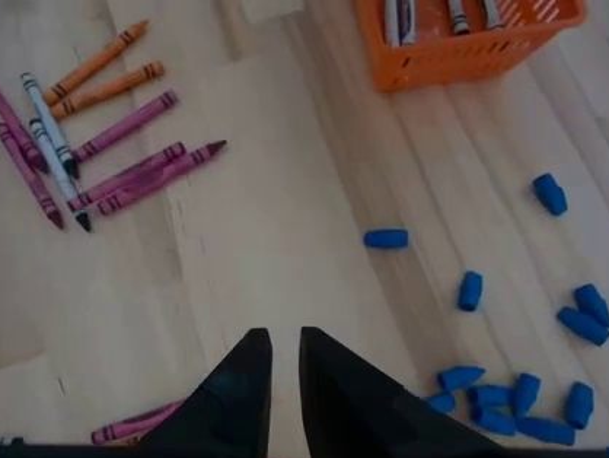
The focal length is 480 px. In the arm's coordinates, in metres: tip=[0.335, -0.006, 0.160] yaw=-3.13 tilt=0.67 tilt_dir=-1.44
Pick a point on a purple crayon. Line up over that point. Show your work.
Purple crayon: pixel (124, 197)
Where the gripper would land: (283, 385)
Gap right in the picture ≈ -0.099 m
Gap up in the picture ≈ 0.118 m
Picture right, in the arm's axes = (cos(yaw), sin(yaw)) = (cos(-3.13), sin(-3.13)) = (-1.000, -0.012)
Picture up, in the arm's axes = (-sin(yaw), cos(yaw)) = (0.012, -1.000)
Move = gap right × picture right + gap up × picture up = -0.099 × (-1.000, -0.012) + 0.118 × (0.012, -1.000) = (0.100, -0.117) m
Goal = tip + move = (0.335, -0.006) + (0.100, -0.117) = (0.435, -0.123) m
Length of the move = √(0.100² + (-0.117)²) = 0.154 m
Already lined up (within 0.02 m)? 0.154 ≥ 0.02, so no
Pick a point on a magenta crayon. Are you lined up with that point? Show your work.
Magenta crayon: pixel (24, 140)
Where the gripper would land: (283, 385)
Gap right in the picture ≈ -0.170 m
Gap up in the picture ≈ 0.160 m
Picture right, in the arm's axes = (cos(yaw), sin(yaw)) = (cos(-3.13), sin(-3.13)) = (-1.000, -0.012)
Picture up, in the arm's axes = (-sin(yaw), cos(yaw)) = (0.012, -1.000)
Move = gap right × picture right + gap up × picture up = -0.170 × (-1.000, -0.012) + 0.160 × (0.012, -1.000) = (0.172, -0.158) m
Goal = tip + move = (0.335, -0.006) + (0.172, -0.158) = (0.507, -0.164) m
Length of the move = √(0.172² + (-0.158)²) = 0.234 m
Lined up (within 0.02 m)? 0.234 ≥ 0.02, so no
